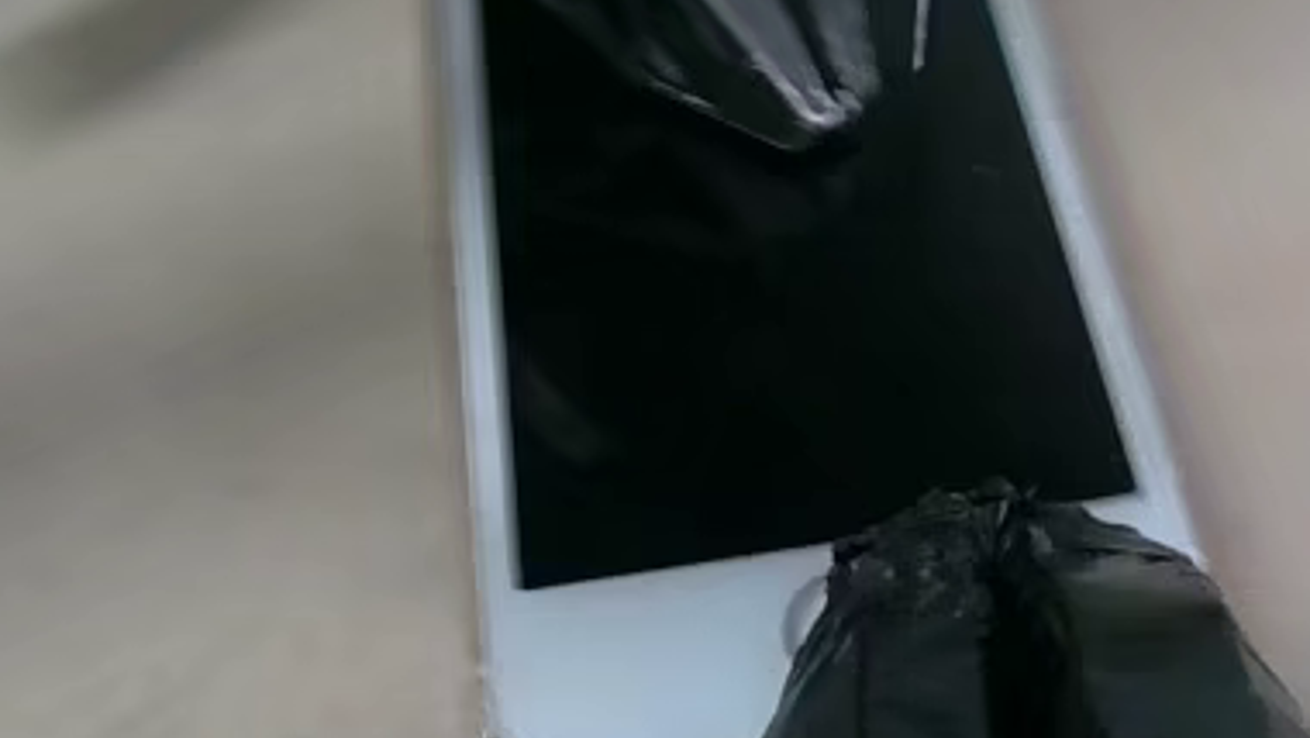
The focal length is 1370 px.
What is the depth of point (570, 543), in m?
0.109
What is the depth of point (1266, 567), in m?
0.110
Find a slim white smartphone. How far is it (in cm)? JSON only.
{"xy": [629, 453], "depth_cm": 11.1}
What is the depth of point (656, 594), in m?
0.107
